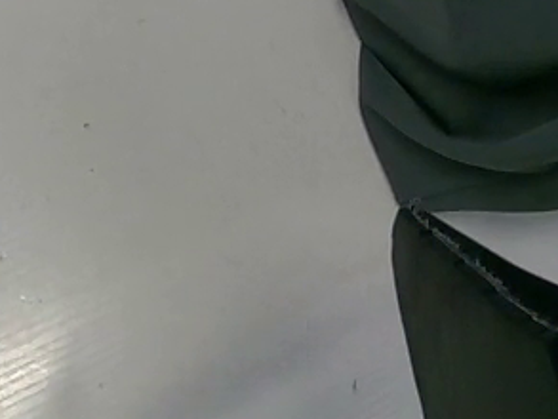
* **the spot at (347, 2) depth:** 40 cm
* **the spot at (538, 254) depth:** 40 cm
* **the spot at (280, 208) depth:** 37 cm
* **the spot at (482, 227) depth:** 40 cm
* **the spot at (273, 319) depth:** 36 cm
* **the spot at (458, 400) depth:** 11 cm
